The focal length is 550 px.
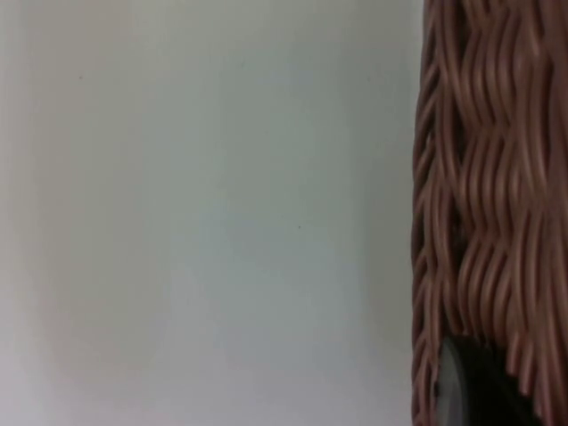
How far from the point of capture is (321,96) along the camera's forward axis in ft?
1.03

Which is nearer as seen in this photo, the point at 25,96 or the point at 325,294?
the point at 25,96

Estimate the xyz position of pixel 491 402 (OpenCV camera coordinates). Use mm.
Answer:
(43, 39, 113)

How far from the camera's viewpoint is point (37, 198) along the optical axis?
25.2 centimetres

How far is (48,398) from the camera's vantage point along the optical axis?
0.25m

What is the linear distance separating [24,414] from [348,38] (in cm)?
25.8

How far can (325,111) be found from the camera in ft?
1.03

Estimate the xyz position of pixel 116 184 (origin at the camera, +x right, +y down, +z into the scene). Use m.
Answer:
(-0.081, -0.014, 0.266)

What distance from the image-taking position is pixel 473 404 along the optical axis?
11.1cm

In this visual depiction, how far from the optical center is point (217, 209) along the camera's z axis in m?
0.29

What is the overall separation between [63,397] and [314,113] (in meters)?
0.19

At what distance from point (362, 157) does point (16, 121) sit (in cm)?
18.3

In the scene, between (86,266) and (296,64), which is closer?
(86,266)

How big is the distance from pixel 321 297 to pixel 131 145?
5.24 inches

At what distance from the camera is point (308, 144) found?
1.016 ft

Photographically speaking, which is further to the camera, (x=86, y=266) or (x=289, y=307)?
(x=289, y=307)

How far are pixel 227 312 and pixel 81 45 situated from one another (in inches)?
5.87

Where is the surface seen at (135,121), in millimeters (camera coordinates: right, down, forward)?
(-72, -45, 270)

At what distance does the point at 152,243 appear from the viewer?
0.895 feet

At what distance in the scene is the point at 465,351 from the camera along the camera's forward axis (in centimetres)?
13.0

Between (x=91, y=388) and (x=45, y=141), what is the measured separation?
0.386 feet
